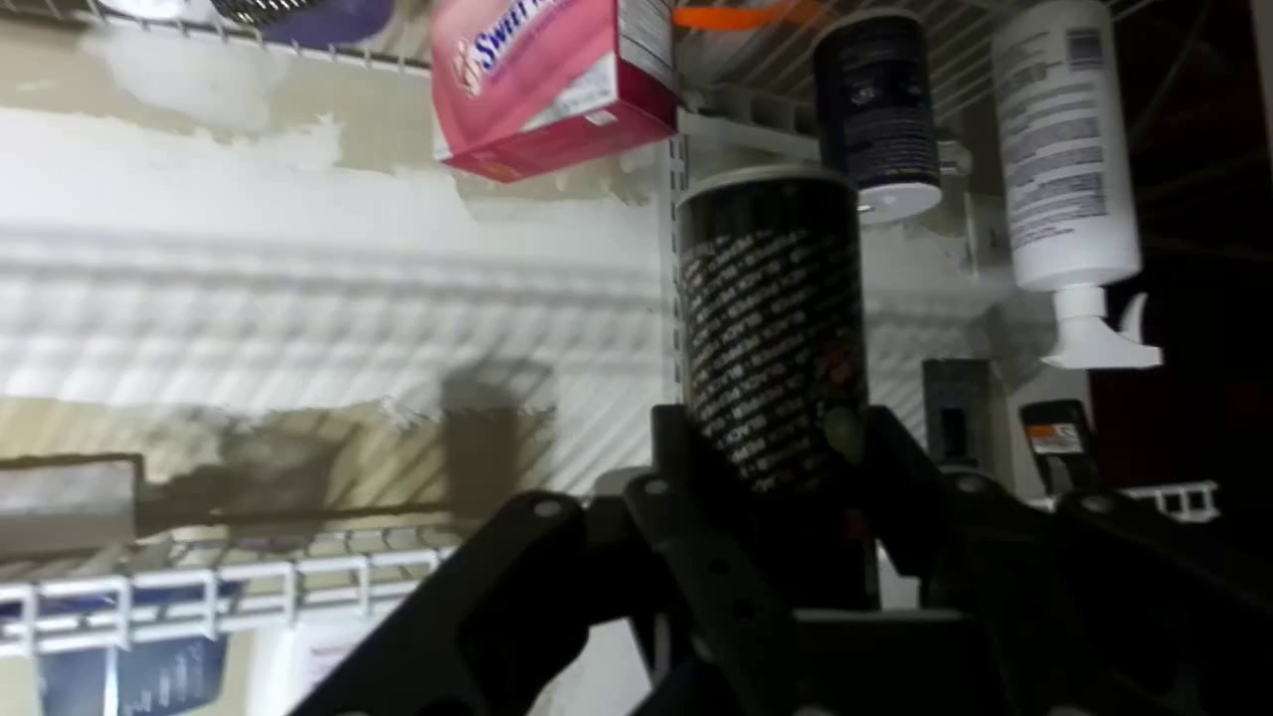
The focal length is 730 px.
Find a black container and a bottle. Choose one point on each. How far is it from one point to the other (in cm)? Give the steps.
Black container: pixel (872, 48), depth ≈ 53.5 cm
Bottle: pixel (1062, 137), depth ≈ 51.0 cm
Difference across the image ≈ 14.5 cm
Depth difference = 53.5 − 51.0 = 2.5 cm
Total distance = √(difference across the image² + depth difference²) = √(14.5² + 2.5²) = 14.7 cm
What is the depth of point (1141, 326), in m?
0.571
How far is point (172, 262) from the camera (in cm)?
53.9
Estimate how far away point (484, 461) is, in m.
0.605
